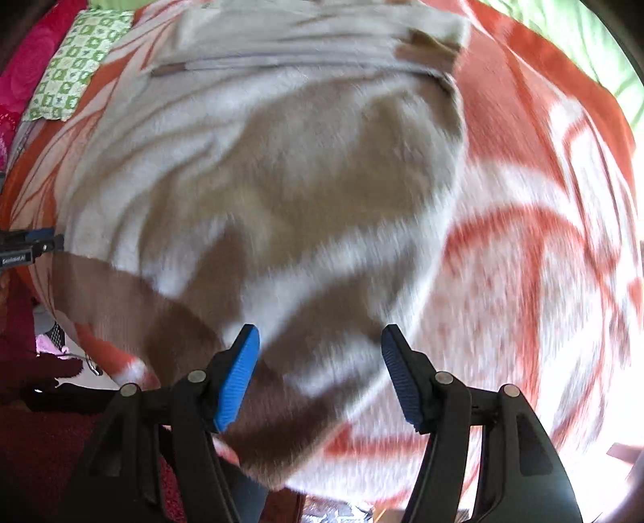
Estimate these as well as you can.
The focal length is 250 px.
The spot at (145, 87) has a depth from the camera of 21.0 cm.
